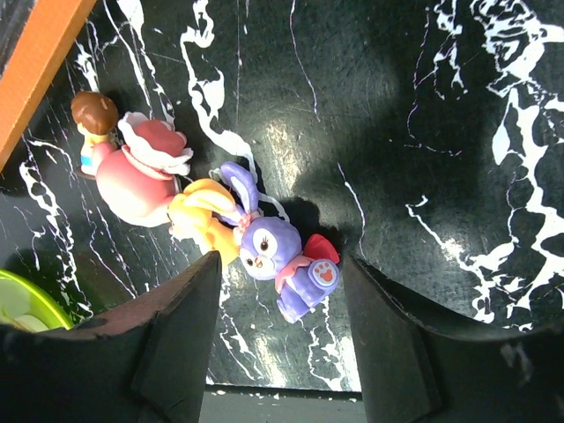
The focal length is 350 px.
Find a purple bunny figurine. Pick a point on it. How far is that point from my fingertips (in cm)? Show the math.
Where the fingertips would meet: pixel (281, 260), depth ≈ 14.9 cm
Purple bunny figurine: pixel (270, 255), depth ≈ 17.0 cm
Ahead = object depth - fingertip depth = 17.0 - 14.9 = 2.1 cm
Right of the fingertips ≈ -0.5 cm
Down from the fingertips ≈ 0.0 cm
Distance = √(ahead² + right² + down²) = √(2.1² + (-0.5)² + 0.0²) = 2.2 cm
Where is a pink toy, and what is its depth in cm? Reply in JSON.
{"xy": [136, 175], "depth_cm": 17.8}
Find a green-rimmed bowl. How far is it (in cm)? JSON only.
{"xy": [28, 308], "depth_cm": 31.6}
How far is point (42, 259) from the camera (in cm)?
28.8
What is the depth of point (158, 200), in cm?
18.7
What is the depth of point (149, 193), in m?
0.182
